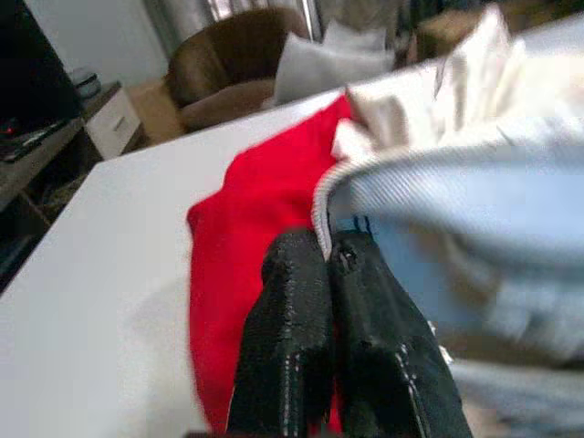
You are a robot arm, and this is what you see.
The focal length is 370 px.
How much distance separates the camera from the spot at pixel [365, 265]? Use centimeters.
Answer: ~7.5 centimeters
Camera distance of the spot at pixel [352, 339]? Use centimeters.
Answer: ~6.2 centimeters
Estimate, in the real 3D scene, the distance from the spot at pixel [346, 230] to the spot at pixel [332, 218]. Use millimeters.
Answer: ~5 millimeters
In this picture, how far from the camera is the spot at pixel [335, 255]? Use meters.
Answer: ~0.081 meters
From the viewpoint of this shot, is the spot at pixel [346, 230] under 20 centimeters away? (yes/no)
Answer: Yes
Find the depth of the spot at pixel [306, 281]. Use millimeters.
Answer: ~71 millimeters
